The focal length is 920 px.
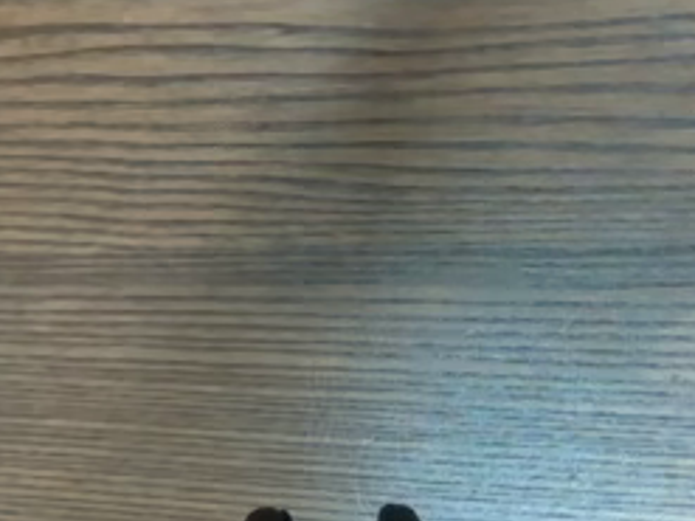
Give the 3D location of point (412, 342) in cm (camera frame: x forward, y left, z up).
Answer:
(22.6, -1.6, -2.0)

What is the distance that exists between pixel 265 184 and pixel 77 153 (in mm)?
49

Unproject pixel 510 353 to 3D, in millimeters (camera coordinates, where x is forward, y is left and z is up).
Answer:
(222, -39, -22)

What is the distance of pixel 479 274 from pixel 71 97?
108 mm

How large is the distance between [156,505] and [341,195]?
0.111 meters

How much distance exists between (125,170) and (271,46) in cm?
5.0

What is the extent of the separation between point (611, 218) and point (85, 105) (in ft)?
0.416

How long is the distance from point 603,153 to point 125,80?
112 mm

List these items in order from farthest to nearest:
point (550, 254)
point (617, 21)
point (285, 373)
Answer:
point (285, 373) > point (550, 254) > point (617, 21)

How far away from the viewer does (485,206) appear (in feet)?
0.689

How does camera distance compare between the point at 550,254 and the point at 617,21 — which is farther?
the point at 550,254

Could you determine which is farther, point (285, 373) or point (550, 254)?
point (285, 373)

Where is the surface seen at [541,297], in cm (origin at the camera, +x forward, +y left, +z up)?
(21.5, -4.5, -0.8)

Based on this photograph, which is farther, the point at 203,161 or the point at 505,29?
the point at 203,161

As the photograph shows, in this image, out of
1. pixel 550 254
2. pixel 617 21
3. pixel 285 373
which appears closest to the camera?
pixel 617 21

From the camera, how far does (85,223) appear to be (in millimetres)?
233

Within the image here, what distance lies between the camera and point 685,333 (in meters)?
0.211

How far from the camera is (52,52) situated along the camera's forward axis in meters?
0.217

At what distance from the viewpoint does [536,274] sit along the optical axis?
0.213 meters

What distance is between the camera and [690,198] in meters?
0.200

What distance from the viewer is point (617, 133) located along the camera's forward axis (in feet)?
0.649

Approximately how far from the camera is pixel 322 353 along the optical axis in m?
0.233

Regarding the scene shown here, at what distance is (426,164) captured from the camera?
8.23 inches
